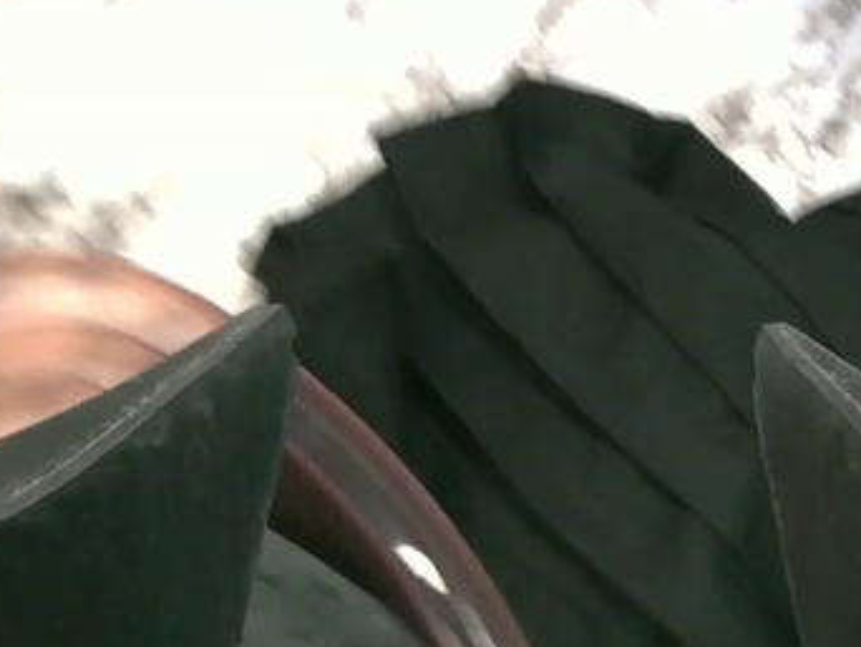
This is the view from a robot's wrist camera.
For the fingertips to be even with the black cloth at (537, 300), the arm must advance 0.174 m.
